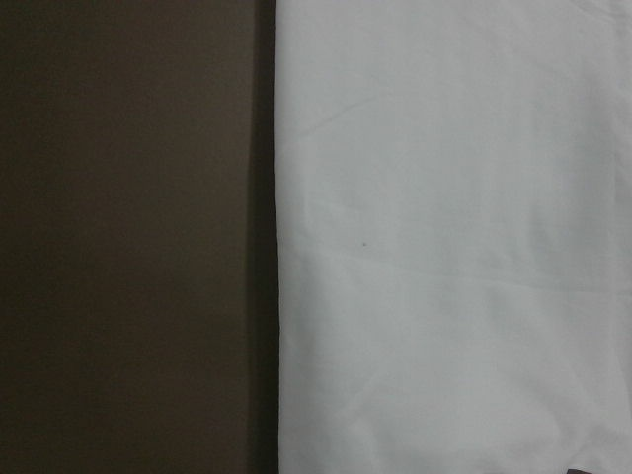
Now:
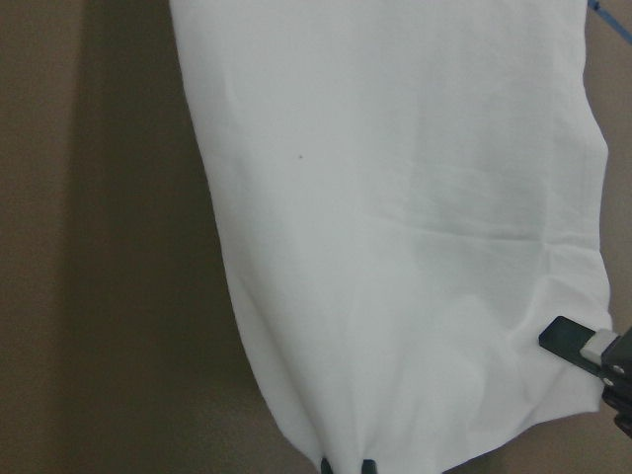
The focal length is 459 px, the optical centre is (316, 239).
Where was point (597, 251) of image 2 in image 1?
out of view
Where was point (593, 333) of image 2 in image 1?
out of view
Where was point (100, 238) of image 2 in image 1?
[252, 297]
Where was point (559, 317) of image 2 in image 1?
out of view
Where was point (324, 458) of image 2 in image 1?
out of view
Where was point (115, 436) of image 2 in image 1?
out of view
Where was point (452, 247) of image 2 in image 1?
[541, 294]
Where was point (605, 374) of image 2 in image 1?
out of view
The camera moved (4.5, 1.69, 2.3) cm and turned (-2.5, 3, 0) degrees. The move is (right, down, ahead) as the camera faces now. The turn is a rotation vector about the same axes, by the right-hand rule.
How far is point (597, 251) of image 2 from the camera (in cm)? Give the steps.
Match in image 1: out of view, so can't triangulate
Depth ≈ 34.1 cm
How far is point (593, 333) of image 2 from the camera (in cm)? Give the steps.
Match in image 1: out of view, so can't triangulate
Depth ≈ 27.6 cm
